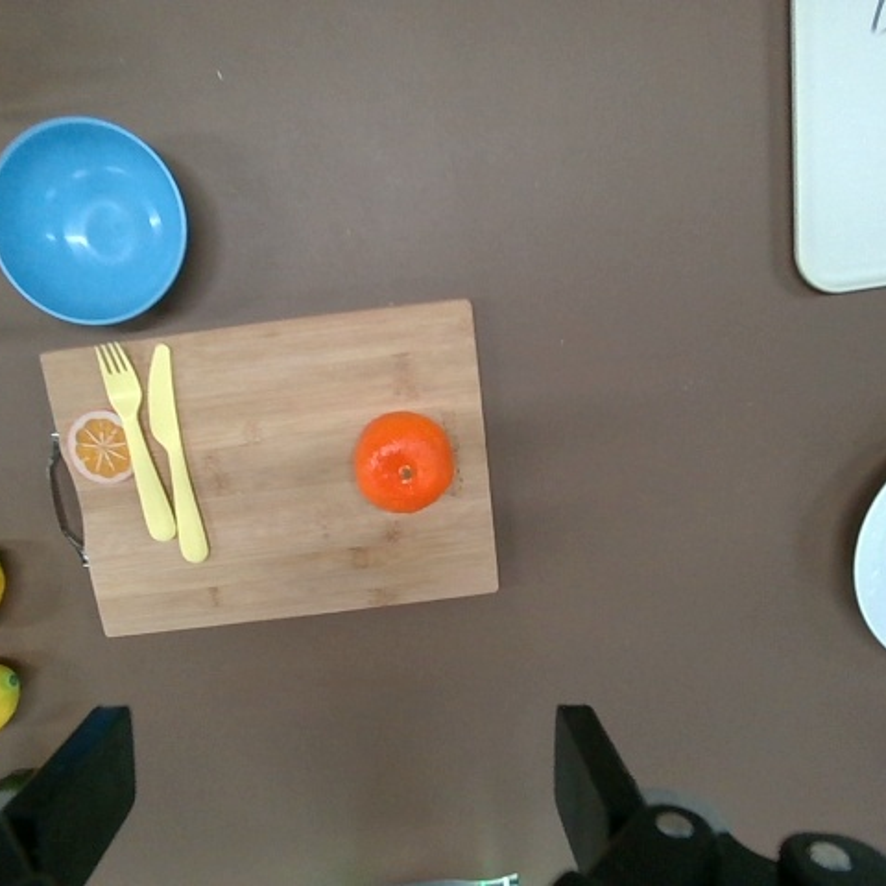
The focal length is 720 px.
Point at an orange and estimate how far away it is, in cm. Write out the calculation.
Pixel: (405, 460)
Edges: (405, 412), (405, 512)
Apparent span = 512 − 412 = 100 px
Real span ≈ 7.2 cm
Distance from the camera = focal length × real span ÷ apparent span = 720 × 7.2 ÷ 100 = 51.8 cm
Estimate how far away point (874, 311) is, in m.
0.553
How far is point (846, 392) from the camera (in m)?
0.567
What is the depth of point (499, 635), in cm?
60.6
